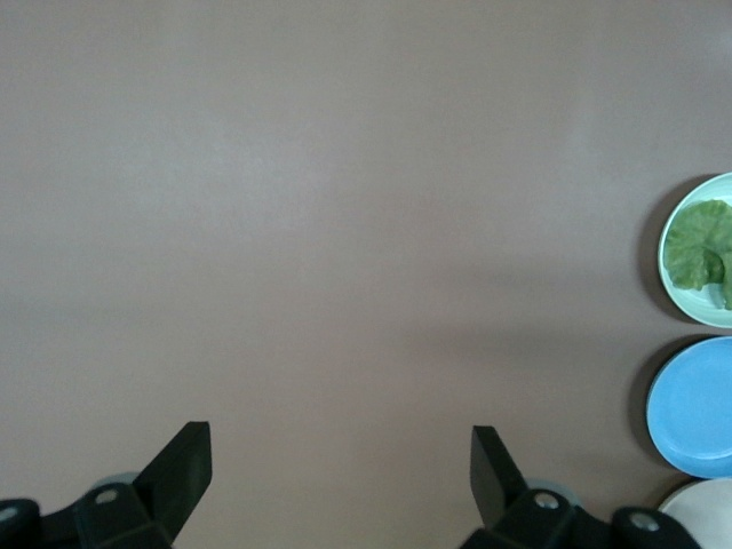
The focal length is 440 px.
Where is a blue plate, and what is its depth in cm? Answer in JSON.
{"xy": [690, 399], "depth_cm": 59.6}
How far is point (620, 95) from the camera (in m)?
0.557
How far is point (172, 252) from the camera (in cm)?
58.7
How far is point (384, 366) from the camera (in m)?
0.605
